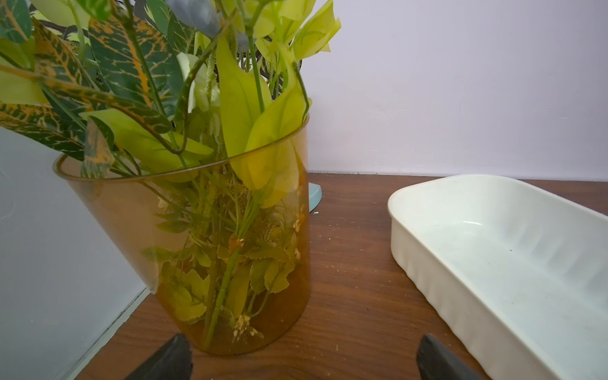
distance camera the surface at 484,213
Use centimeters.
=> 29.4
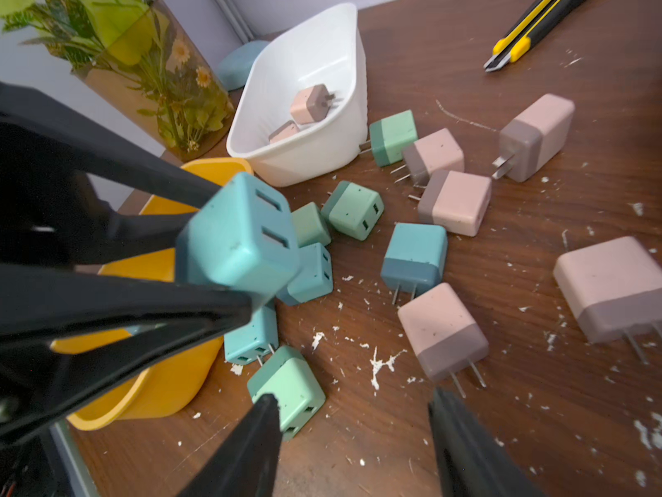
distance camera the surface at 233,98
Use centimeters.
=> 59.1
